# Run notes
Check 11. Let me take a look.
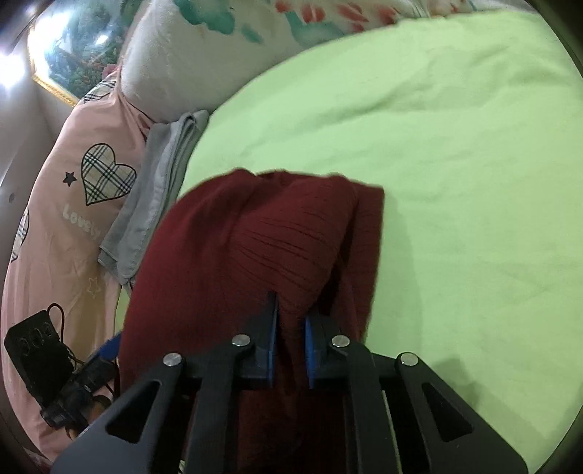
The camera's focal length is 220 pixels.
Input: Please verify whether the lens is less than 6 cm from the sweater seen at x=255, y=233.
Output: Nope.
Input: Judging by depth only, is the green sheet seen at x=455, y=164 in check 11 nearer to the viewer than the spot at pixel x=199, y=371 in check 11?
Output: Nope.
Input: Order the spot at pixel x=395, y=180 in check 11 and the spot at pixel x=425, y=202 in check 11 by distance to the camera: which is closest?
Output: spot at pixel x=425, y=202 in check 11
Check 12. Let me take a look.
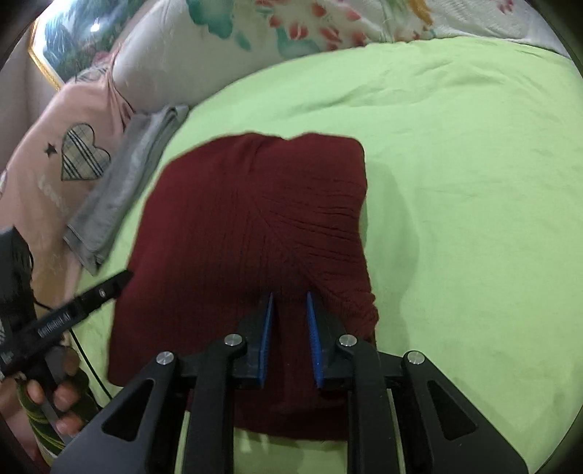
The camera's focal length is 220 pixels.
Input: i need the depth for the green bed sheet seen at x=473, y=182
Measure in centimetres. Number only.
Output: 12.6
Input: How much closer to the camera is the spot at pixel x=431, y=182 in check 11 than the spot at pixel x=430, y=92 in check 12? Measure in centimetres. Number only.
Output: 6.0
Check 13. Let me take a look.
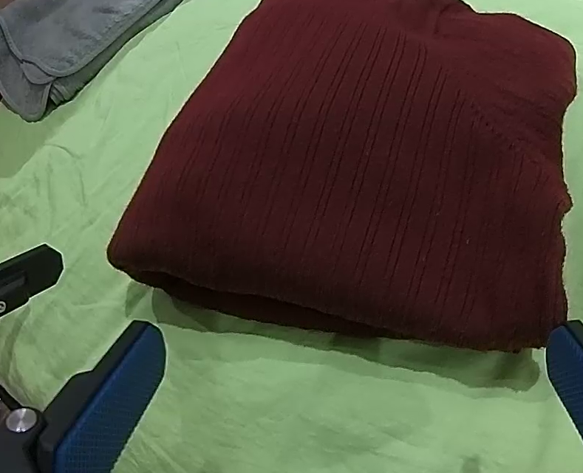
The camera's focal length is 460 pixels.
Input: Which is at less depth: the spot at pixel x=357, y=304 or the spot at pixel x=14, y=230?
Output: spot at pixel x=357, y=304
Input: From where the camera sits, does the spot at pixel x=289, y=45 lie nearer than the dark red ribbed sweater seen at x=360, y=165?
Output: Nope.
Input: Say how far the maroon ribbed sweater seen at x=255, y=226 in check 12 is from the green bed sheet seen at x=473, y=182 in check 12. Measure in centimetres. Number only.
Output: 16.9
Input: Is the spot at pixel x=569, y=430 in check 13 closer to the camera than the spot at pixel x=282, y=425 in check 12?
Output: Nope.
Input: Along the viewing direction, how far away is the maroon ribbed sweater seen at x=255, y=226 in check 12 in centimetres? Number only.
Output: 13.8
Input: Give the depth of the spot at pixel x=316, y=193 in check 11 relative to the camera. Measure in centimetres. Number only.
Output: 13.8
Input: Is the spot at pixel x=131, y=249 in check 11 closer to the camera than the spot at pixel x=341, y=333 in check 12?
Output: Nope.
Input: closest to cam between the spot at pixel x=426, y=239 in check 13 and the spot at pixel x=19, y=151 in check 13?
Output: spot at pixel x=426, y=239 in check 13
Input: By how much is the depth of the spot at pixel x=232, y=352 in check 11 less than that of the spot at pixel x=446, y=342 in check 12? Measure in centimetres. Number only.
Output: 2.3
